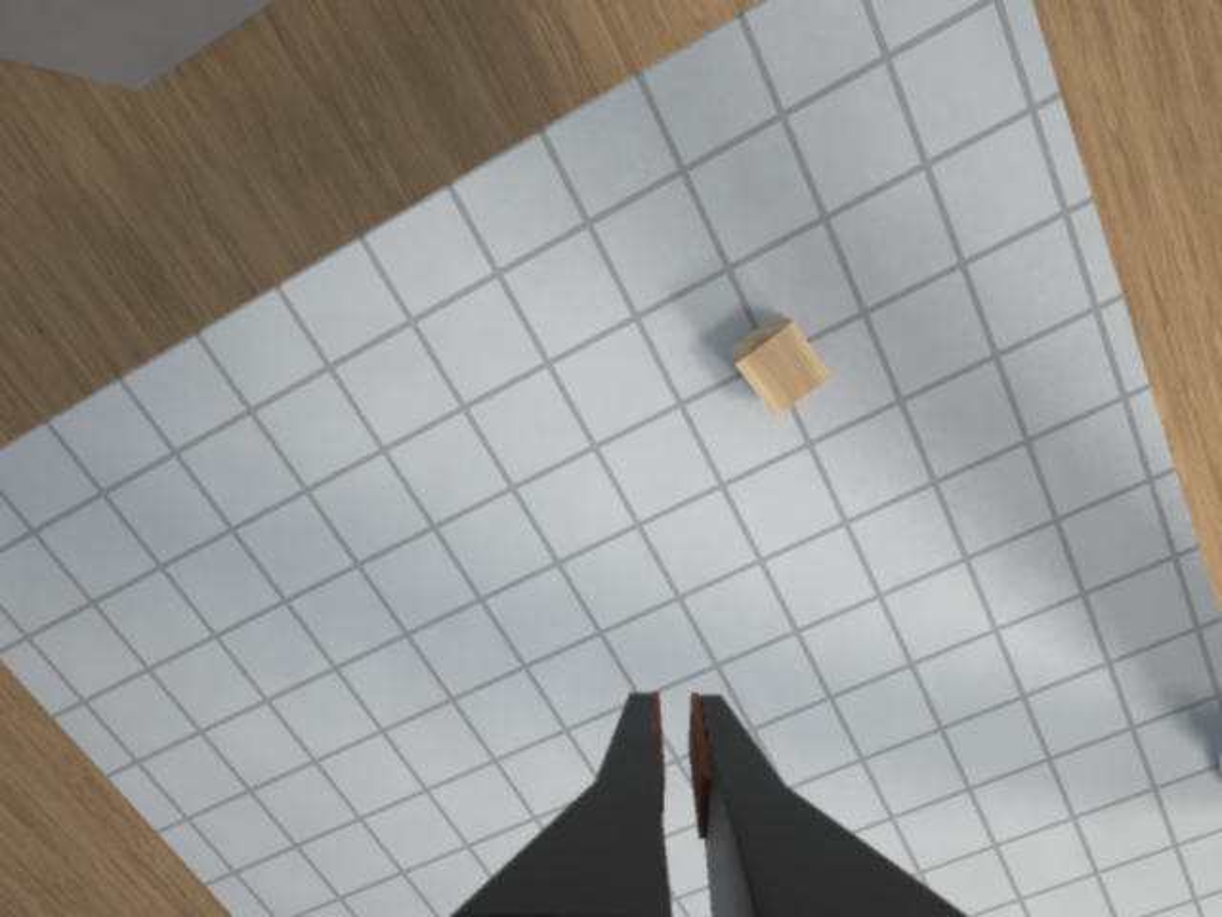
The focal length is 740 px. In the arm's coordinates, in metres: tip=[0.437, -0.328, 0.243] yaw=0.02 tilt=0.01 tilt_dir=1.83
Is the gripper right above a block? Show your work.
Block: pixel (779, 363)
Where the gripper would land: (642, 377)
Gap right in the picture ~ 0.065 m
Gap up in the picture ~ 0.015 m
Picture right, in the arm's axes = (cos(yaw), sin(yaw)) = (cos(0.02), sin(0.02)) = (1.000, 0.020)
Picture up, in the arm's axes = (-sin(yaw), cos(yaw)) = (-0.020, 1.000)
Move = gap right * picture right + gap up * picture up = 0.065 * (1.000, 0.020) + 0.015 * (-0.020, 1.000) = (0.065, 0.016) m
Goal = tip + move = (0.437, -0.328) + (0.065, 0.016) = (0.502, -0.312) m
Length of the move = sqrt(0.065**2 + 0.016**2) = 0.067 m
Lined up (within 0.02 m)? 0.067 >= 0.02, so no
